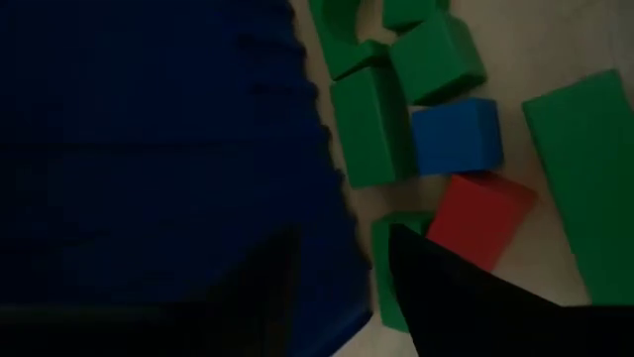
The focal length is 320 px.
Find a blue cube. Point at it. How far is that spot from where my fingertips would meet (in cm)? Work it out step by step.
Where the fingertips would meet: pixel (349, 237), depth ≈ 11.0 cm
Blue cube: pixel (457, 127), depth ≈ 13.6 cm
Forward = object depth − fingertip depth = 13.6 − 11.0 = 2.6 cm
Right of the fingertips ≈ 4.8 cm
Down from the fingertips ≈ -4.2 cm
Distance = √(forward² + right² + down²) = √(2.6² + 4.8² + (-4.2)²) = 6.9 cm
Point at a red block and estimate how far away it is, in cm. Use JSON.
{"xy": [487, 203], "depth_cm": 13.1}
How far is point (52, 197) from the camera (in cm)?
10.7
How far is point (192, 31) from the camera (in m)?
0.157
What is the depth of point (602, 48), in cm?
12.2
